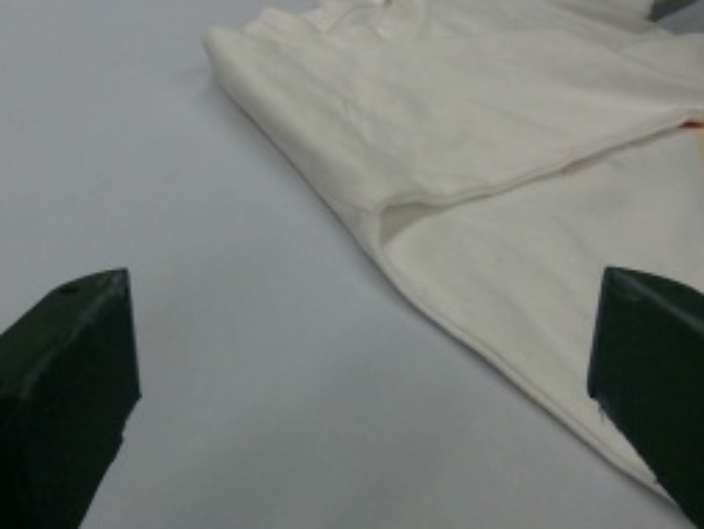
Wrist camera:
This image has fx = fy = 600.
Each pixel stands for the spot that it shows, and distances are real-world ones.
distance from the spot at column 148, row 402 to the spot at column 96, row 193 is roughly 100mm
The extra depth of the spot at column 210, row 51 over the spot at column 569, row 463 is 90mm.
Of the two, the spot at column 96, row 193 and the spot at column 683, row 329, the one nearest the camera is the spot at column 683, row 329.
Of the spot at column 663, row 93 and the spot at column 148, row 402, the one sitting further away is the spot at column 663, row 93.
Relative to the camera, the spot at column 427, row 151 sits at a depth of 276mm.
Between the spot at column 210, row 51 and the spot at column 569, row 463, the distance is 232mm.
